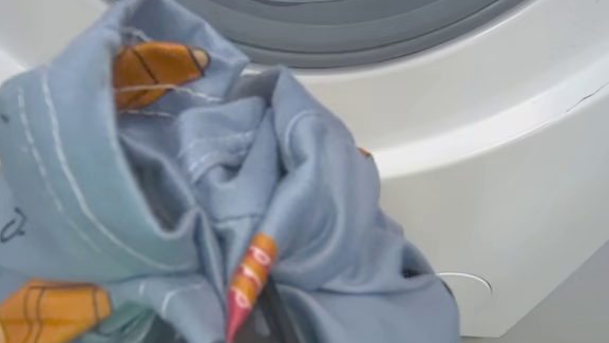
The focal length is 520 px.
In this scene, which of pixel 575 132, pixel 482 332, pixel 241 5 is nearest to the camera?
pixel 241 5

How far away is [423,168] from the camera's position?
0.356m

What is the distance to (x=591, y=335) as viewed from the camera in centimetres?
61.2

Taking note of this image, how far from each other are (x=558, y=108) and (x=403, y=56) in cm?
10.3

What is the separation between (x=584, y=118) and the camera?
34.0 cm

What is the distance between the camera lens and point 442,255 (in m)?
0.440

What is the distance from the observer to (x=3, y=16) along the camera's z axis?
255mm

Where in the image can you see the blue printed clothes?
[196, 199]

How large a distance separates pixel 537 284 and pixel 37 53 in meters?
0.453

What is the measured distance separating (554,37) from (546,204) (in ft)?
0.449

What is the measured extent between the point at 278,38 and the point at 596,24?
0.181m

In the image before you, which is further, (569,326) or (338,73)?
(569,326)

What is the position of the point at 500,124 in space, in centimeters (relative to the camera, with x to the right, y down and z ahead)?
(12.2, -3.0, 34.4)

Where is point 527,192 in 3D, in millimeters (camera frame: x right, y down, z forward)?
(155, 15, 389)

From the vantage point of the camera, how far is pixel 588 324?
2.039 ft

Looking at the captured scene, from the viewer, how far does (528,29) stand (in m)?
0.309

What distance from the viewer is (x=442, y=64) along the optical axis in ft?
1.048
